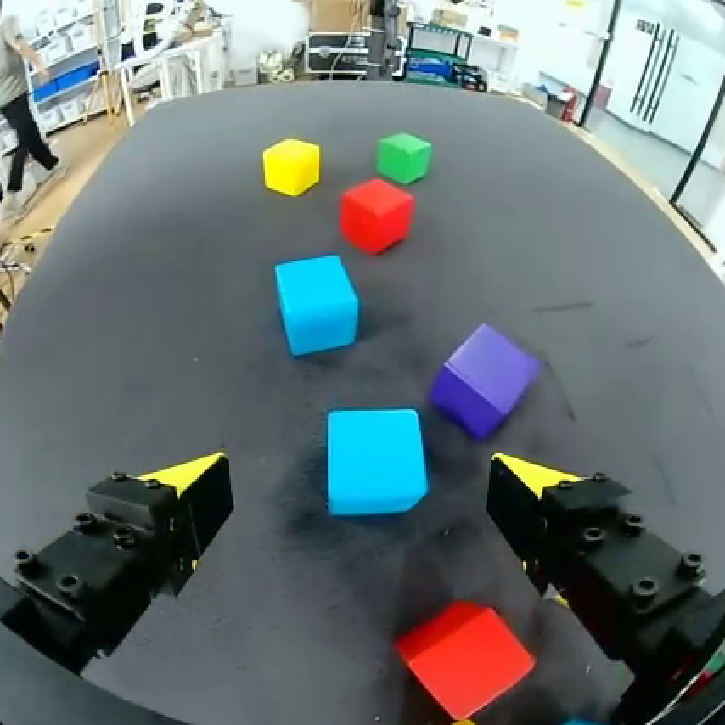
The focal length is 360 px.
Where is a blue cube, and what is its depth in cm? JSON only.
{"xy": [376, 460], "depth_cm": 10.3}
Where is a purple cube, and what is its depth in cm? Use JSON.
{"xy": [481, 377], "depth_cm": 12.7}
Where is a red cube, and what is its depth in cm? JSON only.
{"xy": [376, 213], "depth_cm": 18.5}
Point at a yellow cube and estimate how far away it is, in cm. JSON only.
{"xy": [291, 165], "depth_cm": 22.5}
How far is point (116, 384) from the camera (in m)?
0.138
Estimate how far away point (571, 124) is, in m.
3.332
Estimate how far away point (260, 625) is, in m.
0.090
